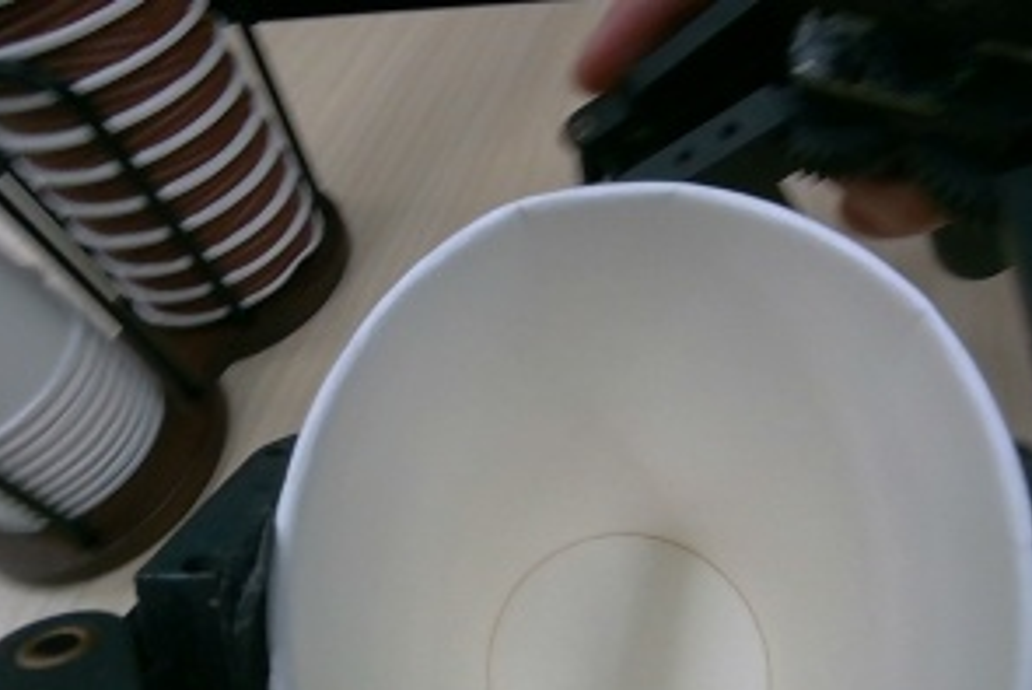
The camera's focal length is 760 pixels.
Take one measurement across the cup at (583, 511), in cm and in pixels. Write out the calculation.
True span ≈ 7.0 cm
Endpoints: (278, 511), (1030, 511)
Span in pixels = 1030 - 278 = 752 px
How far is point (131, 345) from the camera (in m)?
0.277
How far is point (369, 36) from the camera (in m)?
0.458
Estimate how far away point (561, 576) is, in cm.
13.1
